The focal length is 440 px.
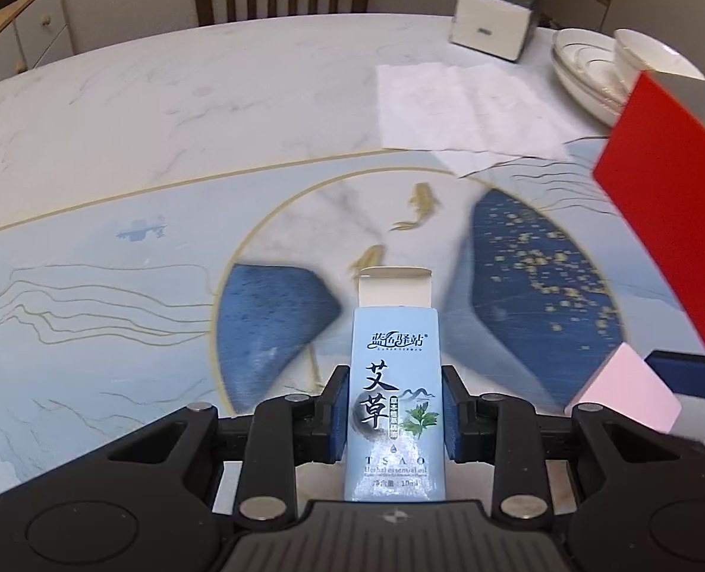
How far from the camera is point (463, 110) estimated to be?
1.199ft

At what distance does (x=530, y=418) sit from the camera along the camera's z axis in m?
0.089

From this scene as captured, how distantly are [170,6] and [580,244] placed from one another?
3.702 ft

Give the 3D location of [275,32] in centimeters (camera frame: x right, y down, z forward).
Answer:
(-9.7, -29.5, 45.8)

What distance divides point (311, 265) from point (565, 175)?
0.223 meters

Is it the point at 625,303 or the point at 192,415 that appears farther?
the point at 625,303

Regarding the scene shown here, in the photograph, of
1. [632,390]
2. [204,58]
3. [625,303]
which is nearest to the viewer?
[632,390]

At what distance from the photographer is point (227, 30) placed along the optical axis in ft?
1.515

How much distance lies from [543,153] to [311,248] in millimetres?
219

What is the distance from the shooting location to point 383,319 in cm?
15.2

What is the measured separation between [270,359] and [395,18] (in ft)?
1.568

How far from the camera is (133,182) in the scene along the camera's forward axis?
30.2 cm

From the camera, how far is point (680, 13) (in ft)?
4.628

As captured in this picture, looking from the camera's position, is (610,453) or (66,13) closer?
(610,453)

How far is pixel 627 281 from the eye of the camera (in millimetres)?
268

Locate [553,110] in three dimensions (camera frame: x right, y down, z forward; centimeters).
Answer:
(19.7, -17.4, 38.6)

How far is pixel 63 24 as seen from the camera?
798mm

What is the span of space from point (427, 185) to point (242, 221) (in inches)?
5.18

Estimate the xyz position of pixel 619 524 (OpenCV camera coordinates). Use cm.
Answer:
(3.7, 3.5, 4.8)

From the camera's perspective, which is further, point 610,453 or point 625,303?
point 625,303

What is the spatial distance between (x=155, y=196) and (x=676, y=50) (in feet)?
7.801

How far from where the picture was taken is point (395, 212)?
11.53 inches

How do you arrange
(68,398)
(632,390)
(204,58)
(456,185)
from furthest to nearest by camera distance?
(204,58) > (456,185) > (68,398) > (632,390)
